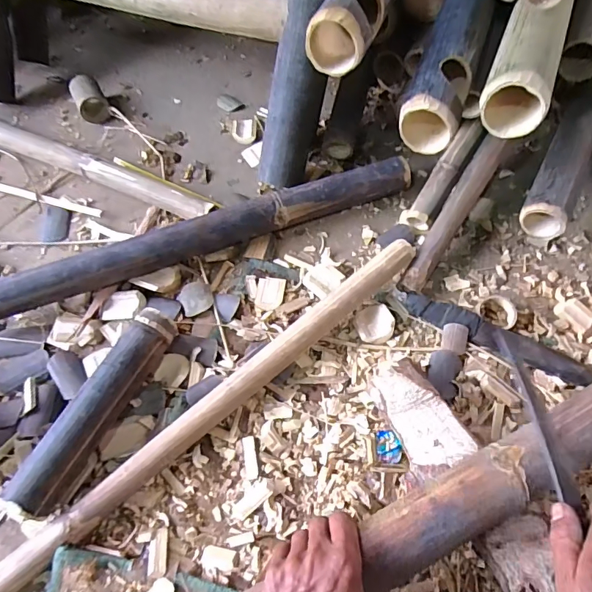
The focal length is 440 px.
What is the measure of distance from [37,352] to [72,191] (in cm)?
30.1

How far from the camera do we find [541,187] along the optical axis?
1.870 ft

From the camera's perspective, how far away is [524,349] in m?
0.55

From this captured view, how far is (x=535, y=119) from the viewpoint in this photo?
461mm

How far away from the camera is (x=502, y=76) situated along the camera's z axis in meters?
0.45

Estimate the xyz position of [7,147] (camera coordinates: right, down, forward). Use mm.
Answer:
(-508, -262, 832)

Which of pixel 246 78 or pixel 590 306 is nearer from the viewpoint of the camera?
pixel 590 306

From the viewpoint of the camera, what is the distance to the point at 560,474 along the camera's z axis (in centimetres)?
38.6

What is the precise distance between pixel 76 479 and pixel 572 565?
516 millimetres

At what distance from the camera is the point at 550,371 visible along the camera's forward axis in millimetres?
541

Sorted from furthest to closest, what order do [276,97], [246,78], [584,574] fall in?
[246,78]
[276,97]
[584,574]

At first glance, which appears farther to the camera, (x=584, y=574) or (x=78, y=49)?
(x=78, y=49)

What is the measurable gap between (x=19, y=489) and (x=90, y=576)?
12.1cm

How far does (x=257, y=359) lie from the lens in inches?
22.24

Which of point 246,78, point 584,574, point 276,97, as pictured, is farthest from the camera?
point 246,78

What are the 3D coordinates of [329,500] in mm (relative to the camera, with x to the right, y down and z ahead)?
(40, 241, 513)

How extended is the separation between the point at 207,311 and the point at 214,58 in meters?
0.59

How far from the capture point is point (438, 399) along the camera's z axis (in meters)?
0.50

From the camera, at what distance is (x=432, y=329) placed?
1.976ft

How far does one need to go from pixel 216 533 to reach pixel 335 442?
17.0cm

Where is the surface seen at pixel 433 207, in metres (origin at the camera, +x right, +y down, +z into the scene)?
(0.206, -0.130, 0.644)

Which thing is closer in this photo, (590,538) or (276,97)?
(590,538)

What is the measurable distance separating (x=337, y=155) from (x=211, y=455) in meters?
0.50
